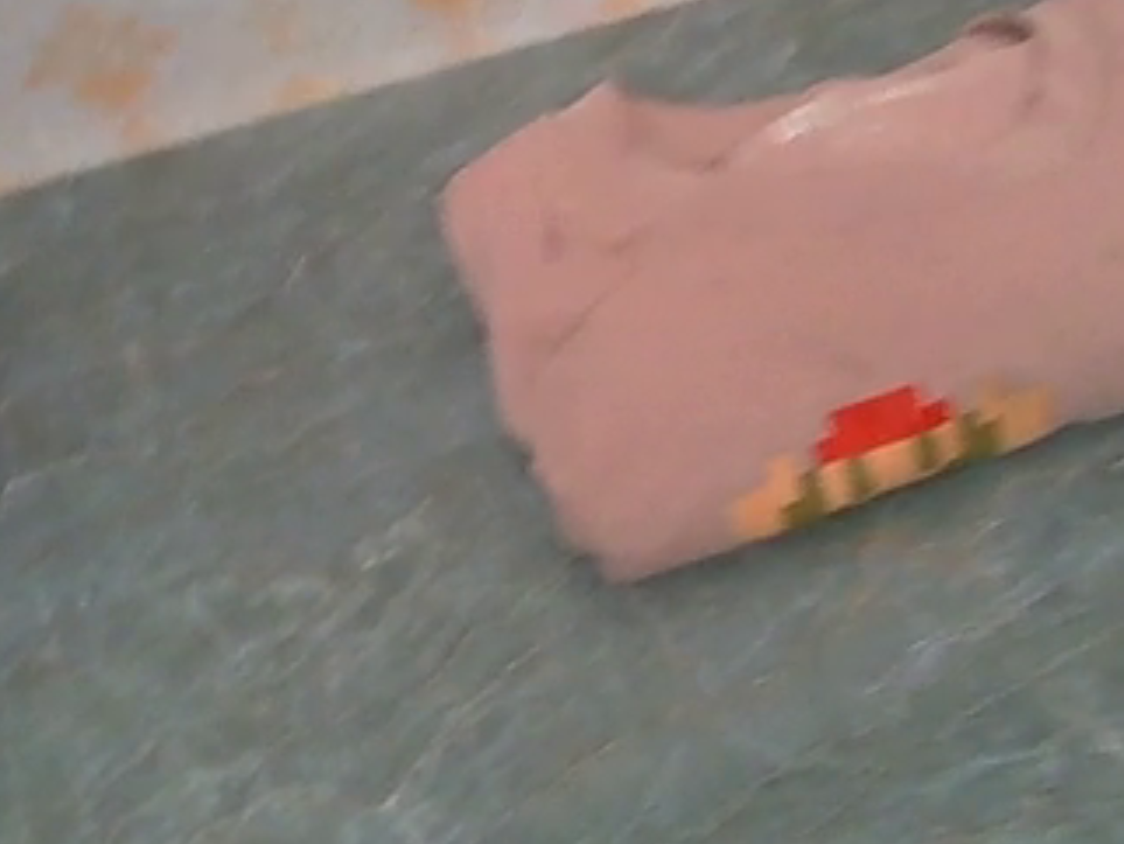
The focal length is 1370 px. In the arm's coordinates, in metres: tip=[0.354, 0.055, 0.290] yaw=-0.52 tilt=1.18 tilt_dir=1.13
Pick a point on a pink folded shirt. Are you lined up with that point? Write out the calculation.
Pink folded shirt: pixel (915, 327)
Going straight down, the gripper lands: below the image
Error right in the image ≈ 0.066 m
Error up in the image ≈ 0.217 m
Image right, in the arm's axes = (cos(yaw), sin(yaw)) = (cos(-0.52), sin(-0.52)) = (0.868, -0.497)
Image up, in the arm's axes = (-sin(yaw), cos(yaw)) = (0.497, 0.868)
Move = error right × image right + error up × image up = 0.066 × (0.868, -0.497) + 0.217 × (0.497, 0.868) = (0.165, 0.156) m
Target = tip + move = (0.354, 0.055) + (0.165, 0.156) = (0.519, 0.211) m
Distance to move = √(0.165² + 0.156²) = 0.227 m
Lined up (within 0.02 m)? 0.227 ≥ 0.02, so no
